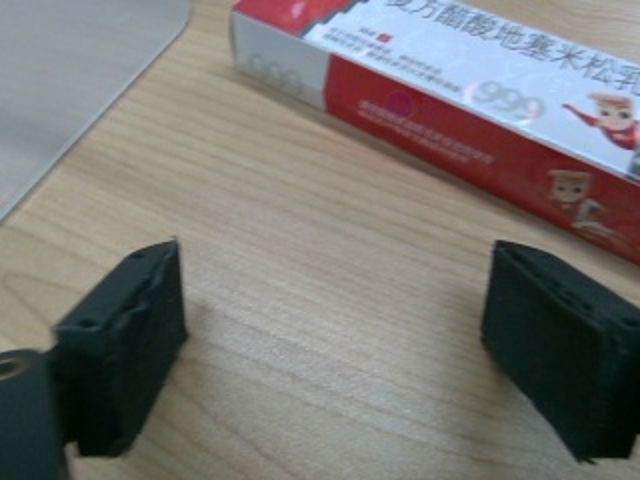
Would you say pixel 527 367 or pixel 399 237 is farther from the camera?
pixel 399 237

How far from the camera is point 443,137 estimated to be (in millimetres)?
120

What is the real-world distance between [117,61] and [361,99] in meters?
0.089

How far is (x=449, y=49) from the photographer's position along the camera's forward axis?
0.120m

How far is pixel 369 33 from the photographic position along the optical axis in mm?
123

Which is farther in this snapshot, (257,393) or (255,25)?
(255,25)

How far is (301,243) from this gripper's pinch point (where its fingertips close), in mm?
11

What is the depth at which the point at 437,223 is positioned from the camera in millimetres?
121

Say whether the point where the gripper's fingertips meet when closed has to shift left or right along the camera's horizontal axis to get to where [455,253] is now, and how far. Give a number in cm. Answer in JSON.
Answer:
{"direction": "right", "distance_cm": 3.3}

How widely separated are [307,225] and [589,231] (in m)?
0.074

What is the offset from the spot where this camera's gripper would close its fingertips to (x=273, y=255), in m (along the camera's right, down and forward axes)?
(-0.015, -0.002, 0.002)

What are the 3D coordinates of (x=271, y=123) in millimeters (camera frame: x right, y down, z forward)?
(-16, -37, 137)

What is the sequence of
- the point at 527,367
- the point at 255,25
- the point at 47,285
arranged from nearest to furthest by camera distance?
1. the point at 527,367
2. the point at 47,285
3. the point at 255,25

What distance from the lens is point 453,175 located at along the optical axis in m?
0.129

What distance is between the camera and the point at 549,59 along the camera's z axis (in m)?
0.119

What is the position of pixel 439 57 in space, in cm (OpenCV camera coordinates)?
(3.2, -4.9, 11.9)

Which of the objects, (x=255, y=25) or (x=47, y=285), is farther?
(x=255, y=25)

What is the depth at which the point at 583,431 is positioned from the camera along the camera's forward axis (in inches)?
2.64

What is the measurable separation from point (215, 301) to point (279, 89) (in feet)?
0.249

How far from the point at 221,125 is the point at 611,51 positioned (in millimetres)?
141

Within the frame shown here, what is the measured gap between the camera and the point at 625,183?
0.334 ft

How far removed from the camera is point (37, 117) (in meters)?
0.136

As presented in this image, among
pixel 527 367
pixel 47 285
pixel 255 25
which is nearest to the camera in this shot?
pixel 527 367

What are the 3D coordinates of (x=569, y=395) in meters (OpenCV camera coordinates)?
(0.039, 0.024, 0.070)

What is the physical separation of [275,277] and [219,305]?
0.62 inches

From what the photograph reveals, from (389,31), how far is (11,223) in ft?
0.390

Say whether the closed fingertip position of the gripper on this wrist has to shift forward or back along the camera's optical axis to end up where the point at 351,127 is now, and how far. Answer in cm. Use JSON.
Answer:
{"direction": "forward", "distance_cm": 2.5}
